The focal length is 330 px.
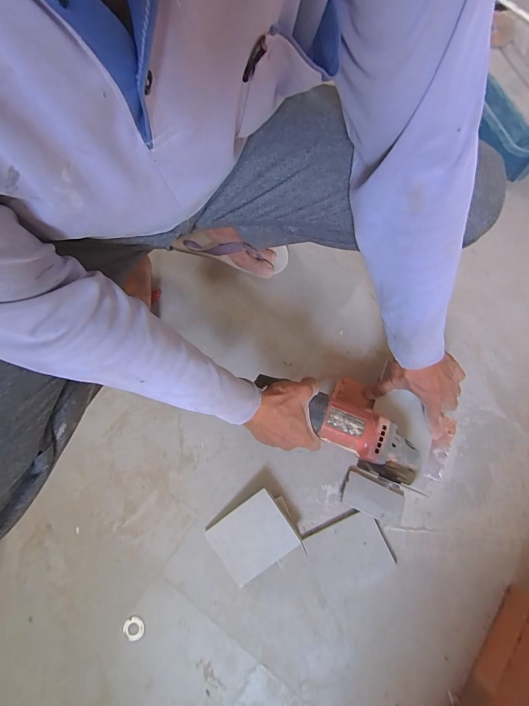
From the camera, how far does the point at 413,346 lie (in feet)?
1.359

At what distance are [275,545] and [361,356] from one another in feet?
1.097

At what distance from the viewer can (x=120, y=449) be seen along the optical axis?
0.564 meters

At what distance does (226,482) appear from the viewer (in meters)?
0.545

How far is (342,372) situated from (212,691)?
1.652ft

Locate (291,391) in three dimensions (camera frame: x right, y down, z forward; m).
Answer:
(0.032, 0.047, 0.408)

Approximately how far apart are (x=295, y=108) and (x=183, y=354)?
0.924ft

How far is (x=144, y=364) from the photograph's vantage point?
0.314 m

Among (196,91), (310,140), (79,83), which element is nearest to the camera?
(79,83)

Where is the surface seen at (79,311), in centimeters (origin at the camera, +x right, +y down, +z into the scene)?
(-15.2, -3.4, 27.5)

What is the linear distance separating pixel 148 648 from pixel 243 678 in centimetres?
14.2

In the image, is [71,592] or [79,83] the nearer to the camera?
[79,83]

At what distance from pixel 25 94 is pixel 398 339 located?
41.5cm

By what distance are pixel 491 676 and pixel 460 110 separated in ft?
2.169

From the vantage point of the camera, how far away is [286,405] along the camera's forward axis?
0.401 metres

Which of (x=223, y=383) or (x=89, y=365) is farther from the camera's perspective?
(x=223, y=383)

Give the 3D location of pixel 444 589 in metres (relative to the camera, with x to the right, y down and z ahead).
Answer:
(0.269, 0.354, 0.501)

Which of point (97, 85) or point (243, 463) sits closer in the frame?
point (97, 85)

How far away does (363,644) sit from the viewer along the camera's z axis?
484 mm

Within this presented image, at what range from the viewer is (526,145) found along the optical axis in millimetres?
583

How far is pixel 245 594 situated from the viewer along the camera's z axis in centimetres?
50.3

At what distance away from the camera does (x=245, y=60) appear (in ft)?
0.634

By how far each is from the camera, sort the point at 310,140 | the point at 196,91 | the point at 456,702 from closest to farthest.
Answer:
the point at 196,91 < the point at 310,140 < the point at 456,702
